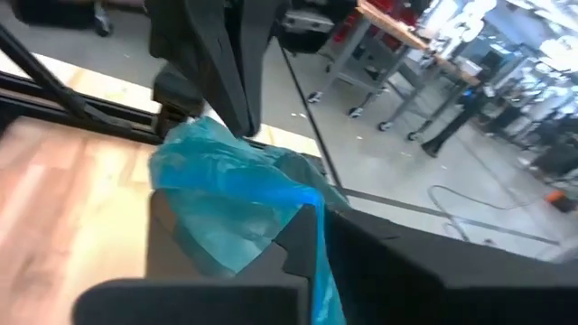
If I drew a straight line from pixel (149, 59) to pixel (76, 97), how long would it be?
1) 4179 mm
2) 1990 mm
2)

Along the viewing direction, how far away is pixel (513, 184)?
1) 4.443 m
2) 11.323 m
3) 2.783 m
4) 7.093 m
1)

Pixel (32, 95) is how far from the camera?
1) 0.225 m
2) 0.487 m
2)

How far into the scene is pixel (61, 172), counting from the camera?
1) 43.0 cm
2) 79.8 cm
1)

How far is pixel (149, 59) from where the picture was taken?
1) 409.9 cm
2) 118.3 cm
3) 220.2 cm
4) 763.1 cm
3)

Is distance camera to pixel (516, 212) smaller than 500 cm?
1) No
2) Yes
2)

